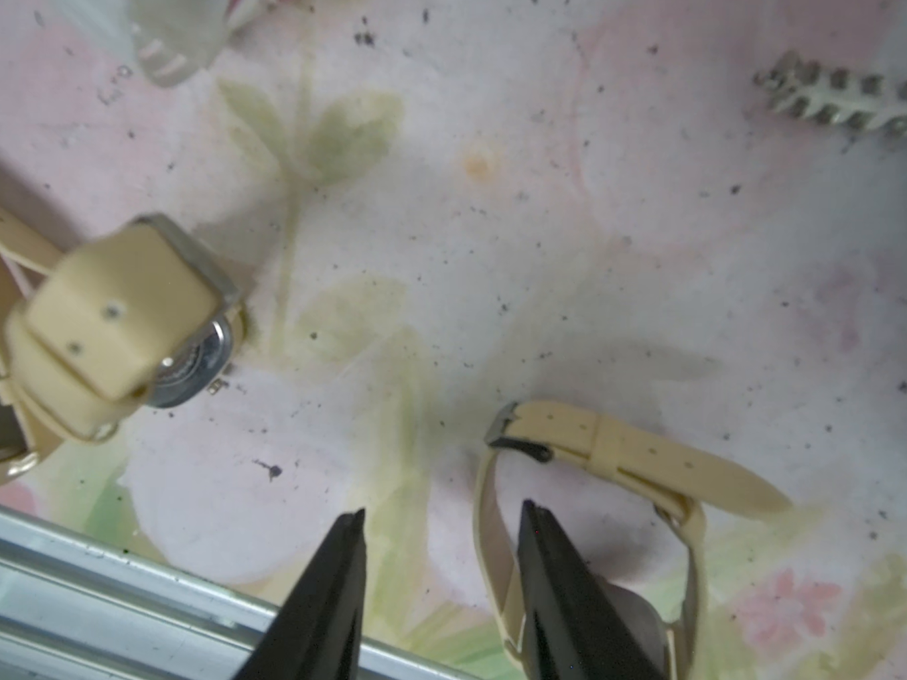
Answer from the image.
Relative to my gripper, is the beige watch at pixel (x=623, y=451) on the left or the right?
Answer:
right
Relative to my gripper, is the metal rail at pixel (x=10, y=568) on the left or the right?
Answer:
left
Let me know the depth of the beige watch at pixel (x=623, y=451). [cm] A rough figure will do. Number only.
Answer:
9
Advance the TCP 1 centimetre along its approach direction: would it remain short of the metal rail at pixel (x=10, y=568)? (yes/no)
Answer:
yes
